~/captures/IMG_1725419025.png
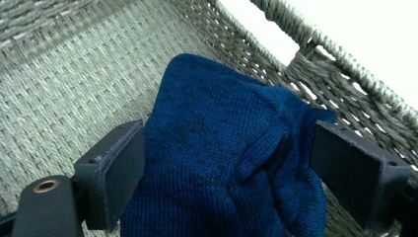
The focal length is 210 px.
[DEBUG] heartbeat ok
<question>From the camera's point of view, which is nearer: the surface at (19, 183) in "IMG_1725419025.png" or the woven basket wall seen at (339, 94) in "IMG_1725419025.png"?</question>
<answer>The woven basket wall seen at (339, 94) in "IMG_1725419025.png".</answer>
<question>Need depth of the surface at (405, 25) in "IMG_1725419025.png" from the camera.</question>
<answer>Approximately 26.1 cm.</answer>
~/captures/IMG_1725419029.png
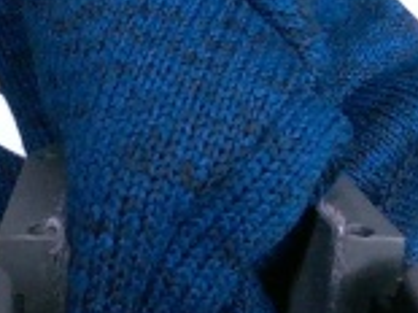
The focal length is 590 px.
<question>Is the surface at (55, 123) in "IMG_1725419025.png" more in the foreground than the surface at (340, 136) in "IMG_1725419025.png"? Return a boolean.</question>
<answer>False</answer>
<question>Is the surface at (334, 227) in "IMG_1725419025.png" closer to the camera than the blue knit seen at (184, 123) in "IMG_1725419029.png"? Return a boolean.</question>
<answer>False</answer>
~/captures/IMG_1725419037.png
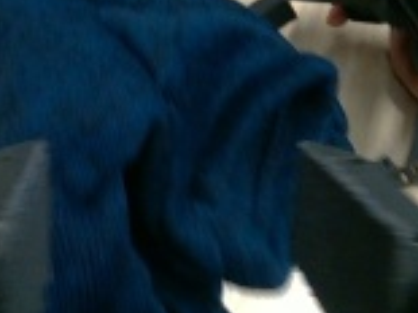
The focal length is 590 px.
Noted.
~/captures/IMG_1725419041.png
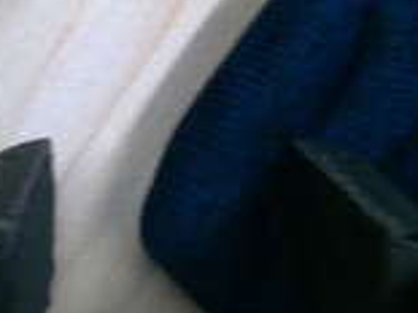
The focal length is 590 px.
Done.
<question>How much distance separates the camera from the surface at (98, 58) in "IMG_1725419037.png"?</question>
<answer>Approximately 18.3 cm.</answer>
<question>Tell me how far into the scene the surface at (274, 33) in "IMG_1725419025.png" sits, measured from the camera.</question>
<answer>Approximately 25.6 cm.</answer>
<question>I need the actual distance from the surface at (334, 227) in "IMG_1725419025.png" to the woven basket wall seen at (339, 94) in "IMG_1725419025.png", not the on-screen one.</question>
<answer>Approximately 12.9 cm.</answer>
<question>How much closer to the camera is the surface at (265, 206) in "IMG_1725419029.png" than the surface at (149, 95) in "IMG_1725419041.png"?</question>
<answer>4.4 cm.</answer>
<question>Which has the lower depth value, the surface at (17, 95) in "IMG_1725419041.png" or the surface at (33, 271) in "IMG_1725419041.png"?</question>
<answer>The surface at (33, 271) in "IMG_1725419041.png".</answer>
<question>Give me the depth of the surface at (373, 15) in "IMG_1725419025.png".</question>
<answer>Approximately 26.5 cm.</answer>
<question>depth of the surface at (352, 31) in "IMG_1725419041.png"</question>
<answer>Approximately 11.3 cm.</answer>
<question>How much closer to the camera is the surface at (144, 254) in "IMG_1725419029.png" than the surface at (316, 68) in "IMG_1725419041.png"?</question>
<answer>3.1 cm.</answer>
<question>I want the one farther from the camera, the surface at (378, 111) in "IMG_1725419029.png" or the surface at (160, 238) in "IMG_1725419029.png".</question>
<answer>The surface at (378, 111) in "IMG_1725419029.png".</answer>
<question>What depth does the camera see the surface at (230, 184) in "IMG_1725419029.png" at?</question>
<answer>Approximately 7.9 cm.</answer>
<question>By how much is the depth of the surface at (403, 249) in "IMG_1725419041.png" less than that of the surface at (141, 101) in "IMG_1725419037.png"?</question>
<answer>10.9 cm.</answer>
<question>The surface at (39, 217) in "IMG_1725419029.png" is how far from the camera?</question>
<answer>Approximately 7.6 cm.</answer>
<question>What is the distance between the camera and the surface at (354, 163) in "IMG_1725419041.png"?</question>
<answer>Approximately 8.9 cm.</answer>
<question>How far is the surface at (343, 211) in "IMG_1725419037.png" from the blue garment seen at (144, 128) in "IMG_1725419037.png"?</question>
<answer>Approximately 9.6 cm.</answer>
